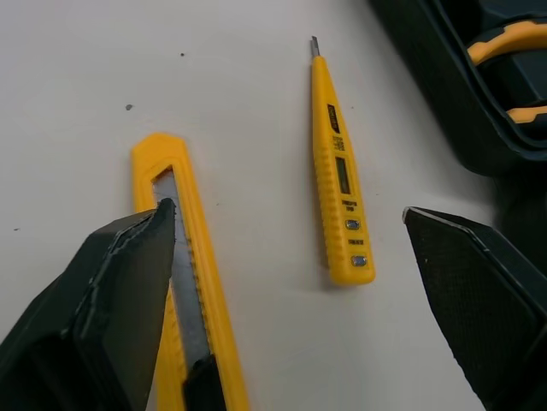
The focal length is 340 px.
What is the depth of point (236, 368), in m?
0.12
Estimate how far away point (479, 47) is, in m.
0.18
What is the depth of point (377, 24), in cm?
20.3
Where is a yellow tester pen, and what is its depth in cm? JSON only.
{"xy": [340, 200], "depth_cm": 14.6}
